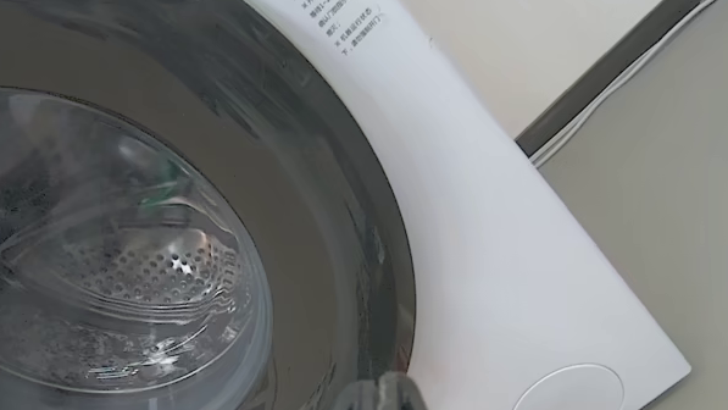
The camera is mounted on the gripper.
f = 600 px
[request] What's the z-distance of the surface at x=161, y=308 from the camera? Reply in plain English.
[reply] The surface at x=161, y=308 lies at roughly 18.5 inches from the camera.
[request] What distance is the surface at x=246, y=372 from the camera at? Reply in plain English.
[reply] The depth of the surface at x=246, y=372 is 18.0 inches.
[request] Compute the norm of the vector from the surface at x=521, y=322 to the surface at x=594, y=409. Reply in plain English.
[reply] The 3D distance between the surface at x=521, y=322 and the surface at x=594, y=409 comes to 5.4 inches.
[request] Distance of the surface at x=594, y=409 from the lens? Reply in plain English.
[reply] As far as I can tell, the surface at x=594, y=409 is 21.0 inches from the camera.
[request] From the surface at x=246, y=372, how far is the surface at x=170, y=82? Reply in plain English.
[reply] The distance from the surface at x=246, y=372 to the surface at x=170, y=82 is 9.1 inches.
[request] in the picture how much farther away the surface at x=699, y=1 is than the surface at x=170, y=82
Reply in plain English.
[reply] The depth offset of the surface at x=699, y=1 relative to the surface at x=170, y=82 is 19.6 inches.
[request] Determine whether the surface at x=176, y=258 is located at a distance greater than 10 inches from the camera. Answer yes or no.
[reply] yes
